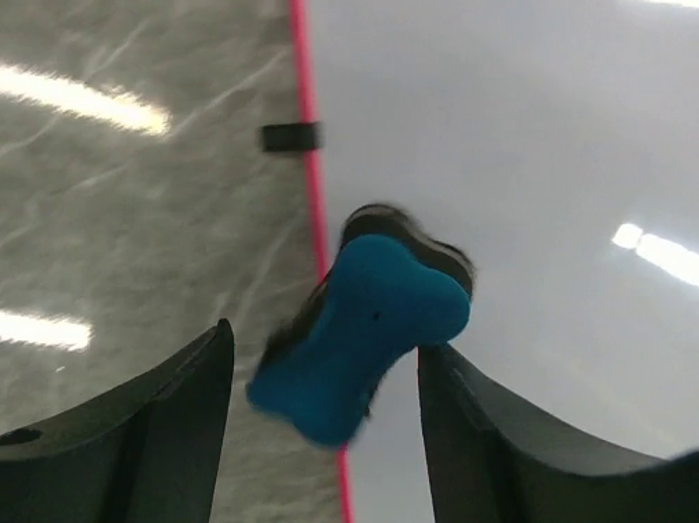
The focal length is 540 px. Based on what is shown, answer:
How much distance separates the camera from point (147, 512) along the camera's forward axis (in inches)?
3.31

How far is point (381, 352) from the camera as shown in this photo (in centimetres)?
13.1

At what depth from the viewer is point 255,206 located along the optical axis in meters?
0.29

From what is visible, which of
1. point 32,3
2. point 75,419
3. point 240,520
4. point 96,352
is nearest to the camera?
point 75,419

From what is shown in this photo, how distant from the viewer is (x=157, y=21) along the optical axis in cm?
26.1

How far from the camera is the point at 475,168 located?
0.25 metres

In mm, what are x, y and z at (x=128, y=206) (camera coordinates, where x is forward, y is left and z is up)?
(271, 111, 27)

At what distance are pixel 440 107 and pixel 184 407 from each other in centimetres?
19.2

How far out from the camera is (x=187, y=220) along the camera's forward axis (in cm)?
28.1

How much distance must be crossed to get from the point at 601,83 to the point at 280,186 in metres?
0.17

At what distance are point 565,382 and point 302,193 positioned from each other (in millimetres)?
169

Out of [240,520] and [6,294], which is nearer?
[6,294]

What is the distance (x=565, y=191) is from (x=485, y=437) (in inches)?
7.96

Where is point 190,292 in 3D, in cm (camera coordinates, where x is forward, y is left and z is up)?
(28.8, 8.5, -1.7)

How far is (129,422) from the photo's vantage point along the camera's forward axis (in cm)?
7.9

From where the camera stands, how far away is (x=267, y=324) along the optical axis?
1.001ft

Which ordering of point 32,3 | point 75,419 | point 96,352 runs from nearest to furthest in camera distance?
1. point 75,419
2. point 32,3
3. point 96,352

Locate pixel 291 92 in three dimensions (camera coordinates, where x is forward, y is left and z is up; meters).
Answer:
(0.288, 0.031, 0.089)

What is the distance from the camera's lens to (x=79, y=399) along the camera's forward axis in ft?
0.91

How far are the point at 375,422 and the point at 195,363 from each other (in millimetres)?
200

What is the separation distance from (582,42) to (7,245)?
0.933ft

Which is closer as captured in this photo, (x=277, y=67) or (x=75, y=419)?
(x=75, y=419)
